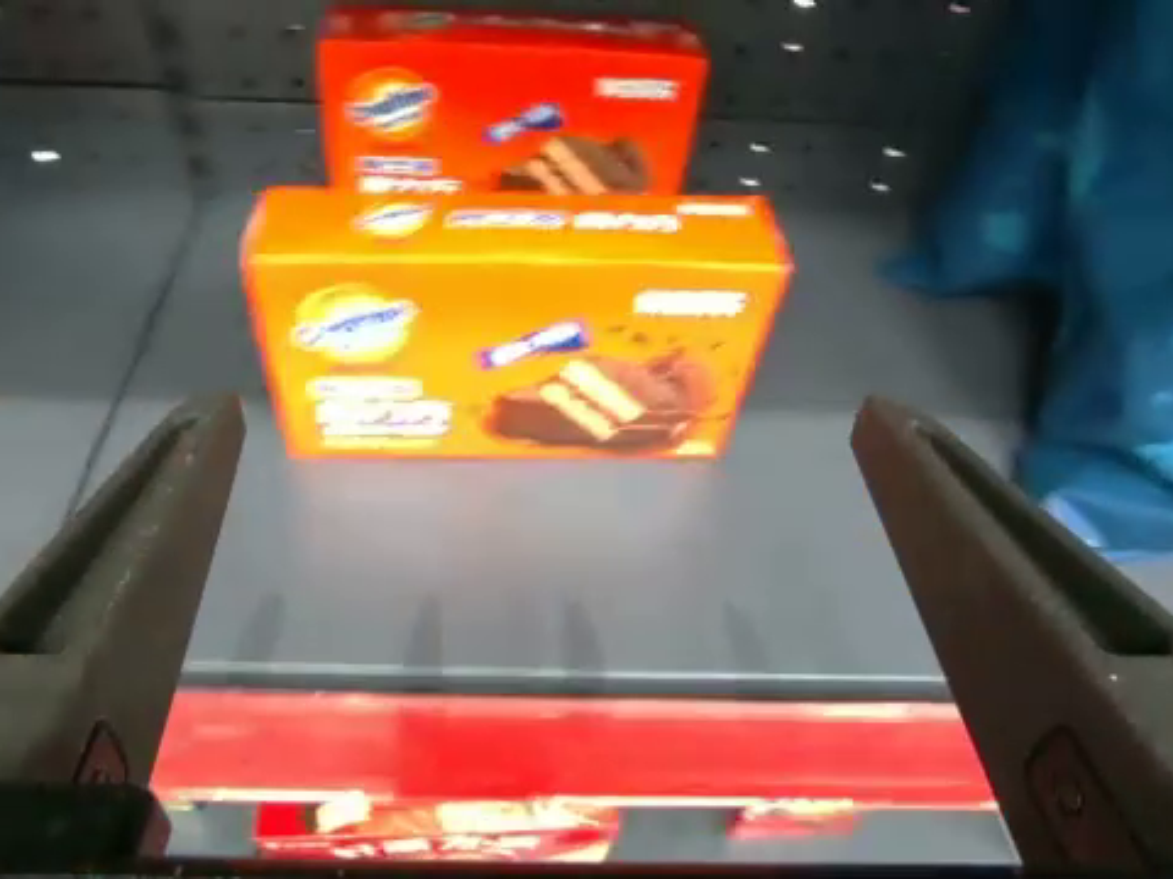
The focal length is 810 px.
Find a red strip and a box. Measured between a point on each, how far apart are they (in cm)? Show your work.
Red strip: pixel (265, 743), depth ≈ 26.8 cm
Box: pixel (497, 325), depth ≈ 27.2 cm
Difference in the image plane ≈ 16.0 cm
Depth difference = 27.2 - 26.8 = 0.4 cm
Total distance = √(difference in the image plane² + depth difference²) = √(16.0² + 0.4²) = 16.0 cm
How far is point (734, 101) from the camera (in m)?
0.417
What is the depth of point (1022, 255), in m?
0.381
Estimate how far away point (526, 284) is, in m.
0.259
